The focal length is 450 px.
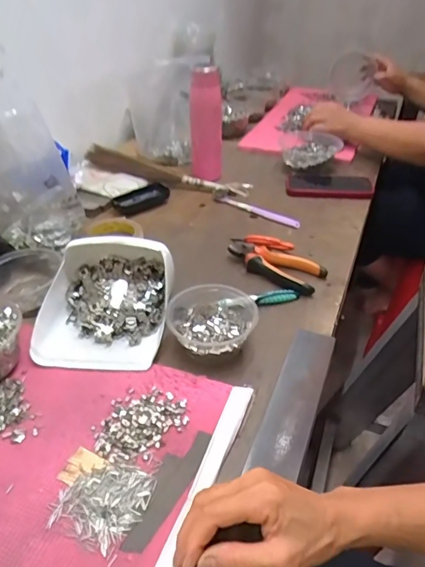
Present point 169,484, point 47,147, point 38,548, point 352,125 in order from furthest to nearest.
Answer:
1. point 352,125
2. point 47,147
3. point 169,484
4. point 38,548

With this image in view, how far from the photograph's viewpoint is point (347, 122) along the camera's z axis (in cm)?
102.2

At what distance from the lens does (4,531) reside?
37.1cm

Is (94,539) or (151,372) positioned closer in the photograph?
(94,539)

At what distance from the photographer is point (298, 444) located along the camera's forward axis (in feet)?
1.43

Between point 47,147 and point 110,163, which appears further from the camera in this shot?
point 110,163

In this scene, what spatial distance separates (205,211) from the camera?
0.85 m

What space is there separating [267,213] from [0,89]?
0.52 meters

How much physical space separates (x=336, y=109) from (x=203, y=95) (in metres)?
0.34

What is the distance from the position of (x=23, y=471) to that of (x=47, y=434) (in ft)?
0.14

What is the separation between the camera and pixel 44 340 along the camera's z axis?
1.728ft

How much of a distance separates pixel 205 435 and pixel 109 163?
662mm

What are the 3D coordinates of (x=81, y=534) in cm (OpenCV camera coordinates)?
(-10.7, 20.6, 36.7)

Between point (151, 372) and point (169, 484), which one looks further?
point (151, 372)

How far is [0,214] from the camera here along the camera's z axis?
2.298 ft

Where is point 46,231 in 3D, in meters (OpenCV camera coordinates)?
(-0.247, -0.078, 0.665)

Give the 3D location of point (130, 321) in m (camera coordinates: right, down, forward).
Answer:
(-0.101, 0.047, 0.551)

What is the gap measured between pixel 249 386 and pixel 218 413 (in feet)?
0.18

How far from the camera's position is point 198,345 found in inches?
19.57

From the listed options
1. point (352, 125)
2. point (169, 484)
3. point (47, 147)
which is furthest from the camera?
point (352, 125)

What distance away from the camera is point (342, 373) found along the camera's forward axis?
1.54 meters

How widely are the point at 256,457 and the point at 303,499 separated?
0.09 m

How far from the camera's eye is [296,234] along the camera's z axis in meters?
0.77
